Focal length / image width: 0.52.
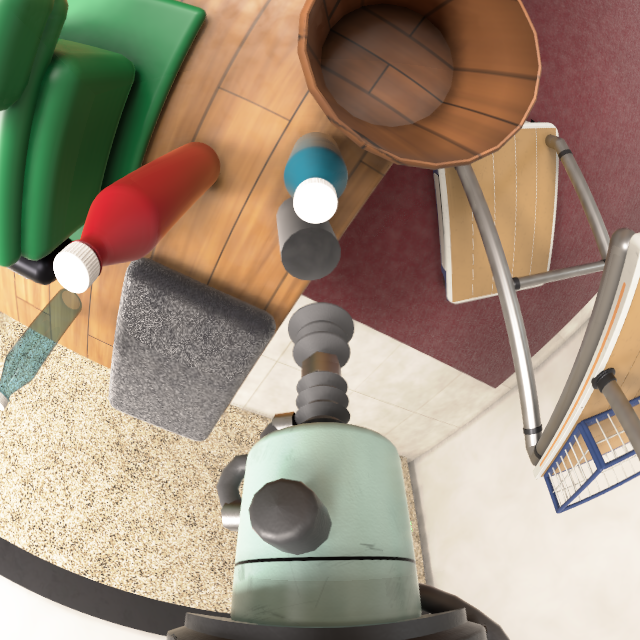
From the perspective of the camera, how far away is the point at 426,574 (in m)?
1.816

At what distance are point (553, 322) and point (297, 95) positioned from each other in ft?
6.206

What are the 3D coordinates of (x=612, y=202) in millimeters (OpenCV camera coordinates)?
(1457, -585, 1128)

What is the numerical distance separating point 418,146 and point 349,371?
5.235 ft

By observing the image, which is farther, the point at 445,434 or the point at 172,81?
the point at 445,434

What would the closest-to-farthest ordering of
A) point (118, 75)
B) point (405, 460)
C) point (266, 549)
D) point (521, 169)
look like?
point (266, 549)
point (118, 75)
point (521, 169)
point (405, 460)

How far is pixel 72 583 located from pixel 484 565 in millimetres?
2229

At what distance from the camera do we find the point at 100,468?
1282 millimetres

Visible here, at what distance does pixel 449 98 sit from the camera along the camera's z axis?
0.343 meters

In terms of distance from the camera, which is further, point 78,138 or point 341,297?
point 341,297

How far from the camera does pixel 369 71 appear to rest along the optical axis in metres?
0.337

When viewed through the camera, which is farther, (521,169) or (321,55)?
(521,169)

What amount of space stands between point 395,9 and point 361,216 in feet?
3.216

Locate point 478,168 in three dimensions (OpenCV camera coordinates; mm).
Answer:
(551, -527, 983)

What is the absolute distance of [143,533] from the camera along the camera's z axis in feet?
3.890

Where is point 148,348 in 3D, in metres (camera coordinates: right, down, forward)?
(-0.317, 0.053, 0.558)

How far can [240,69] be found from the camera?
0.336m

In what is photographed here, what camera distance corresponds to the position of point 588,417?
50.0 cm

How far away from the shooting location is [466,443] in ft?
7.040

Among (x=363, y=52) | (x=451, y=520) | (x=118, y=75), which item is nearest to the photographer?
(x=118, y=75)

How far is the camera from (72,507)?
1.062m

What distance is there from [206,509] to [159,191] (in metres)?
1.681

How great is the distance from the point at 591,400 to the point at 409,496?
2118mm
